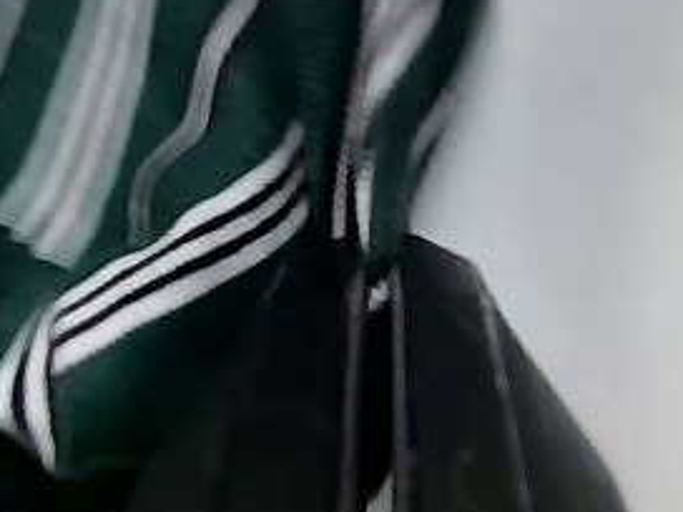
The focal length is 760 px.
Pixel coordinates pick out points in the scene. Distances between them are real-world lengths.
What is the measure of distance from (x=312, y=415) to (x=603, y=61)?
83 mm

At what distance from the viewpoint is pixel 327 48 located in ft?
0.308

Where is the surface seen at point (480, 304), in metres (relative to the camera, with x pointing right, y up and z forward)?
(0.013, -0.005, 0.073)

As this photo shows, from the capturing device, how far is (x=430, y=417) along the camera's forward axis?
0.210ft

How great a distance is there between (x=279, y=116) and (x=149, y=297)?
0.092 feet

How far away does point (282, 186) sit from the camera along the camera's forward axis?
92 millimetres

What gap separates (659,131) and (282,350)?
0.252 feet

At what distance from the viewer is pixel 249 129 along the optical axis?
0.100m

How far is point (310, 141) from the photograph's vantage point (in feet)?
0.305

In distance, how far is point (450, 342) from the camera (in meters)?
0.069

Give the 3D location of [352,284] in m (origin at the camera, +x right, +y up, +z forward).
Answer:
(0.001, -0.003, 0.075)

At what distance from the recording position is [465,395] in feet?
0.214

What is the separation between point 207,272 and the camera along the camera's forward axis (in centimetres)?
9.0

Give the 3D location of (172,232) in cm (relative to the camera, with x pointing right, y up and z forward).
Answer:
(-2.1, 0.3, 9.6)

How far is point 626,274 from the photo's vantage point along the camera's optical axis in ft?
0.370
